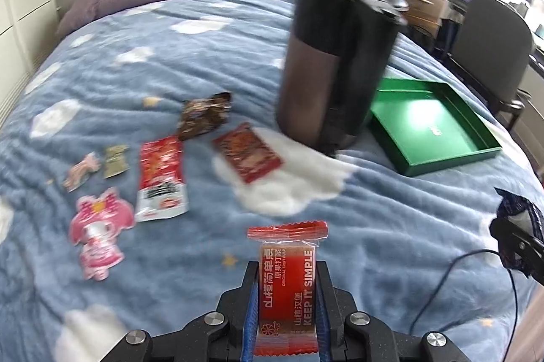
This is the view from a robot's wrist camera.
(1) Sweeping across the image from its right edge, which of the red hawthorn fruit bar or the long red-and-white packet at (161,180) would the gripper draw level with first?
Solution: The red hawthorn fruit bar.
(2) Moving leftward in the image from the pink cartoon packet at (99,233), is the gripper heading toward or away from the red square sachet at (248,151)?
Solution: Away from.
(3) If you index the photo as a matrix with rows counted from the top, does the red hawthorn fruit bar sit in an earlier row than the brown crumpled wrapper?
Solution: No.
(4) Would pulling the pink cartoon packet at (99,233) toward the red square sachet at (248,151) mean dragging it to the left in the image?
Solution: No.
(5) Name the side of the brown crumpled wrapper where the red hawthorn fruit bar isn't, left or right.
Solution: Left.
